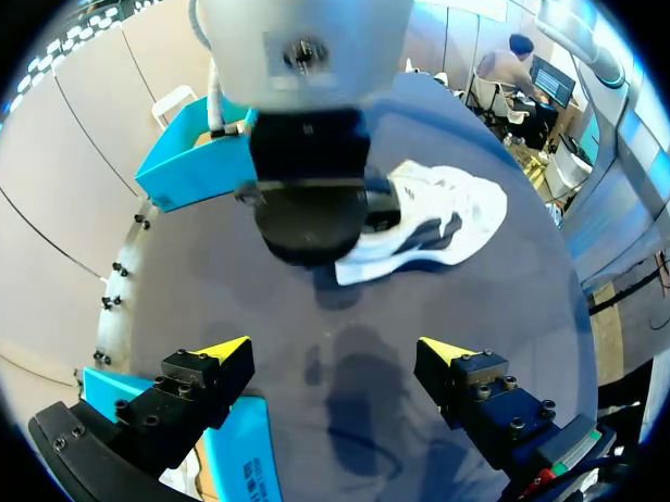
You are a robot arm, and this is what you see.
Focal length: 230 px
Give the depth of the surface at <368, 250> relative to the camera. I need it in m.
~0.261 metres.
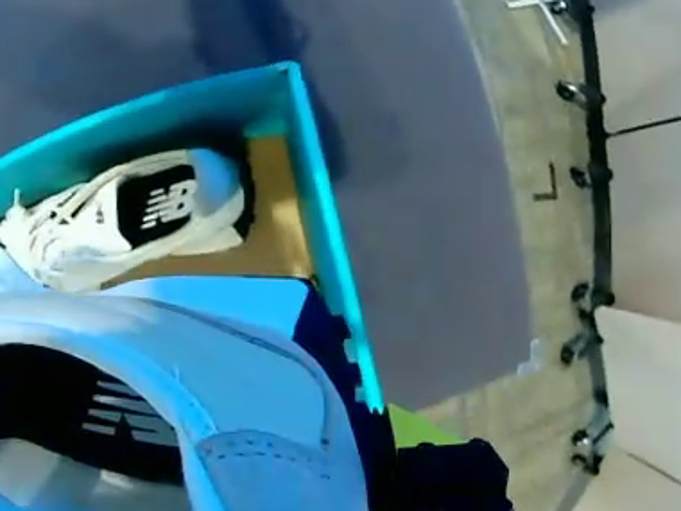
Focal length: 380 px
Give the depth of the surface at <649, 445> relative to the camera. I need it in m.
~1.058 metres.
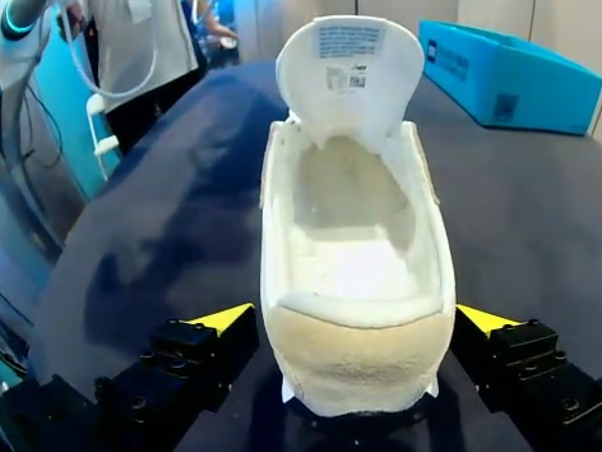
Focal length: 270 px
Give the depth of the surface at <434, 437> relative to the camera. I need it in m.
~0.109 metres.
